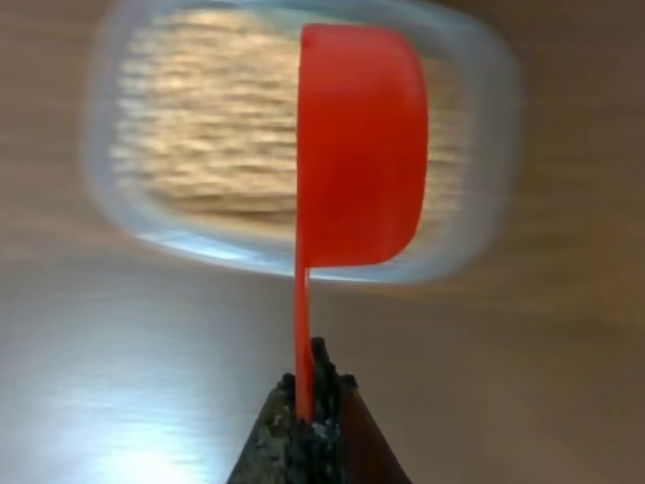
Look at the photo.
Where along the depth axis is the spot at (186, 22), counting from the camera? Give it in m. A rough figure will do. 0.21 m
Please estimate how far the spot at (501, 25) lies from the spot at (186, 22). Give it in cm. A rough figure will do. 17 cm
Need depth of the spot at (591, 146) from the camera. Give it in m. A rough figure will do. 0.29 m
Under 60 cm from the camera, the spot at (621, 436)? yep
